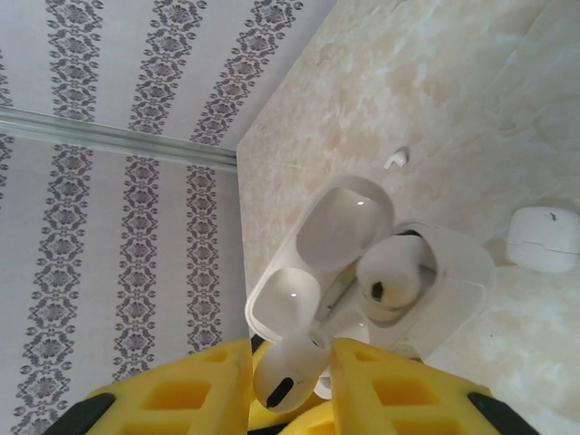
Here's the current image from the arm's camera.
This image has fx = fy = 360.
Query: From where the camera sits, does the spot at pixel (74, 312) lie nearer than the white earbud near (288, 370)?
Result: Nope.
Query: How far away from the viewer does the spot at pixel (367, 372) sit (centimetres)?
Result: 7.1
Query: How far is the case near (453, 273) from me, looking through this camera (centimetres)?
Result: 7.9
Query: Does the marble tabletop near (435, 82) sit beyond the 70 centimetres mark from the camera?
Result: Nope.
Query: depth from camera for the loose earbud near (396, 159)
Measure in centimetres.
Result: 38.7
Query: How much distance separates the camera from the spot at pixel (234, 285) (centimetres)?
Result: 80.0
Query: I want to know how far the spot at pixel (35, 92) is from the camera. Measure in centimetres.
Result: 64.9
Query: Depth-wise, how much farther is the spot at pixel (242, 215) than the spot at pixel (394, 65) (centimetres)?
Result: 37.7
